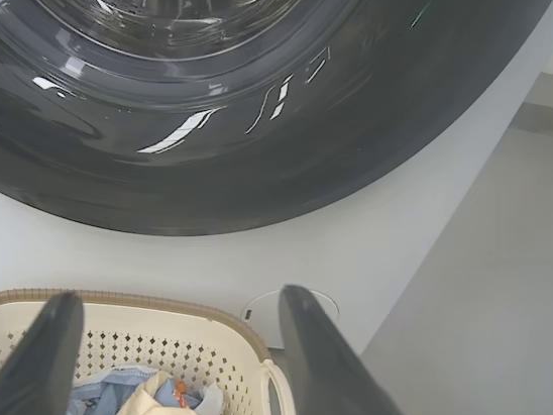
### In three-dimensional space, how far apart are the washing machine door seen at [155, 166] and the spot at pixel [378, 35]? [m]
They're about 0.176 meters apart.

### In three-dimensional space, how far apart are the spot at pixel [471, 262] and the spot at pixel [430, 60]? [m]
They're about 0.587 meters apart.

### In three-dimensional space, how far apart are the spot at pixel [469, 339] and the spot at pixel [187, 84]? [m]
They're about 0.537 meters apart.

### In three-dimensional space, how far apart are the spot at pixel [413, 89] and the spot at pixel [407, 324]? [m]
They're about 0.442 meters apart.

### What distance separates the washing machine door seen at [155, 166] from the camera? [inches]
I'd estimate 14.5 inches.

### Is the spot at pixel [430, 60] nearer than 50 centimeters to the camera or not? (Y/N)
Y

